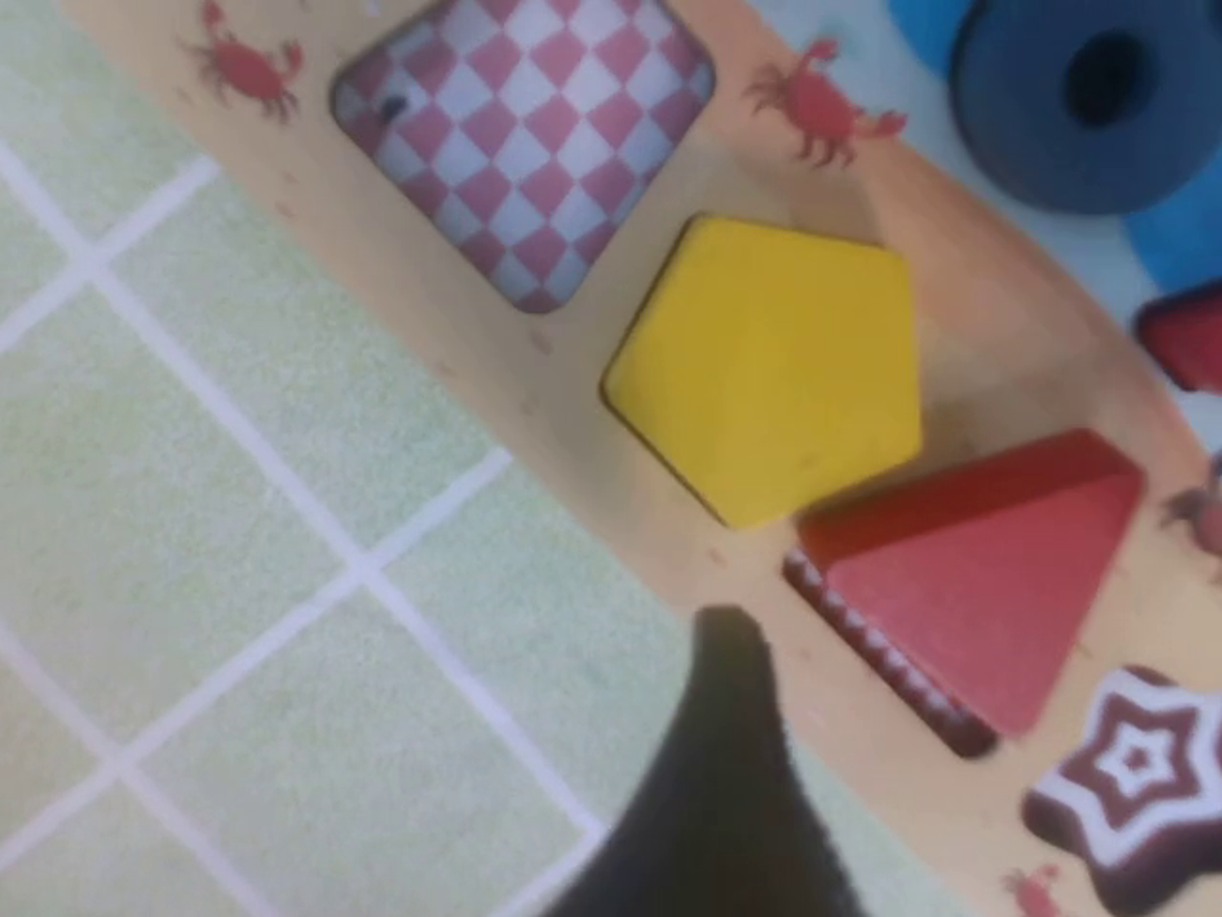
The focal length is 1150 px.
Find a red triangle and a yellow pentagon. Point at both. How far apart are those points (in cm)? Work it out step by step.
Red triangle: at (991, 558), depth ≈ 13.7 cm
Yellow pentagon: at (774, 363), depth ≈ 13.5 cm
Difference across the image ≈ 3.5 cm
Depth difference = 13.7 − 13.5 = 0.2 cm
Total distance = √(difference across the image² + depth difference²) = √(3.5² + 0.2²) = 3.5 cm
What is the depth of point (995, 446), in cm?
14.1
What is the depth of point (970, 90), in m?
0.13
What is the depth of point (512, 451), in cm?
13.9
